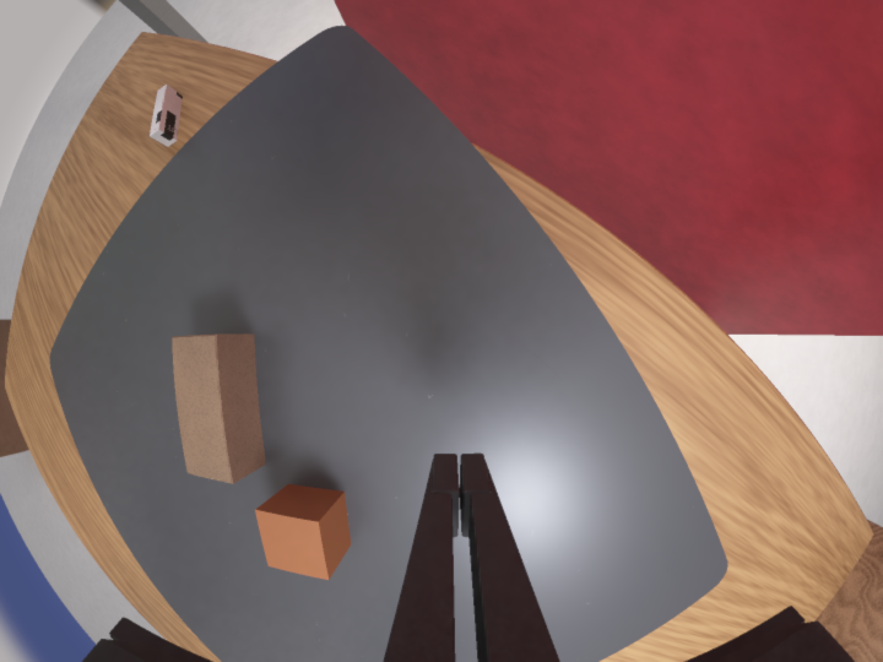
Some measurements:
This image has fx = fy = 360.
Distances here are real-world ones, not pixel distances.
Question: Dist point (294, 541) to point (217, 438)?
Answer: 6.5 centimeters

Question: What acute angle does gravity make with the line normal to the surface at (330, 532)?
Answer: 90°

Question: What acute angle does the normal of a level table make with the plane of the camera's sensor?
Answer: 84°

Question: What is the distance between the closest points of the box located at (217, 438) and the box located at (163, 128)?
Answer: 16.5 centimeters

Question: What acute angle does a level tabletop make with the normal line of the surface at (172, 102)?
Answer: 0°

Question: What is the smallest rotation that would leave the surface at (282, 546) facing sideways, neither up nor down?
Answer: 90°

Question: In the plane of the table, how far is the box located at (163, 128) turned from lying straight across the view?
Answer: 77°

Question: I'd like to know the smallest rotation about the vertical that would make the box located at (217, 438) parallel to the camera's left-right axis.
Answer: 88°

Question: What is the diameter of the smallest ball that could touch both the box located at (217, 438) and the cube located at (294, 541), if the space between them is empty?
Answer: 1.8 centimeters

